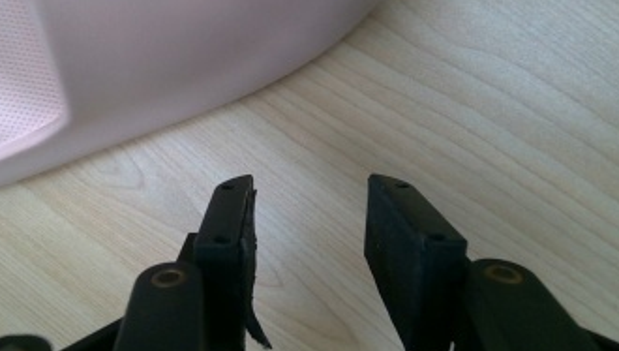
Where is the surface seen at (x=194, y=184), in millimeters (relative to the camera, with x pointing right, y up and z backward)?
(-51, -4, -176)

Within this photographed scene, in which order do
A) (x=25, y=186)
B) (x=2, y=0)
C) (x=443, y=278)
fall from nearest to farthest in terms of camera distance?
(x=443, y=278)
(x=2, y=0)
(x=25, y=186)

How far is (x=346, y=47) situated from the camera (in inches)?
6.59

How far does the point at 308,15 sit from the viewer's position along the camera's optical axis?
13.6 centimetres

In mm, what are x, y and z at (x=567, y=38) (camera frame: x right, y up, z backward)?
(97, 52, -162)

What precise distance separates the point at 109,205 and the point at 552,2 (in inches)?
7.86

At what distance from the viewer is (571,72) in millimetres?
163

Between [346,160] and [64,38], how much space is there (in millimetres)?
109

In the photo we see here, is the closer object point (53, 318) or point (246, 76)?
point (246, 76)

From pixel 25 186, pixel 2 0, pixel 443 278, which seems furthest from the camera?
pixel 25 186

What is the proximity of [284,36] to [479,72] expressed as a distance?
0.08m

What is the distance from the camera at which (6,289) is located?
0.606 feet

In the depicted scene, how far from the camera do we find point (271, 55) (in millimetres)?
143

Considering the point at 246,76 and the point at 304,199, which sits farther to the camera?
the point at 304,199

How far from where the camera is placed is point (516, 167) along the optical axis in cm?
16.7

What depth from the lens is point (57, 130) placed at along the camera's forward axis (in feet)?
0.47

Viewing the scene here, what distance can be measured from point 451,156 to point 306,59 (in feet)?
0.23

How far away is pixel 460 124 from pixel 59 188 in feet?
0.58

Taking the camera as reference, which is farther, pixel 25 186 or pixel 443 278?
pixel 25 186

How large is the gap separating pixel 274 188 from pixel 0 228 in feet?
0.44

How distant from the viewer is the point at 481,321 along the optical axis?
2.51 inches

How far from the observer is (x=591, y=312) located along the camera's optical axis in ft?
0.56

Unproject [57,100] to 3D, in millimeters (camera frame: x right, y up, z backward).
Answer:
(-96, 29, -148)
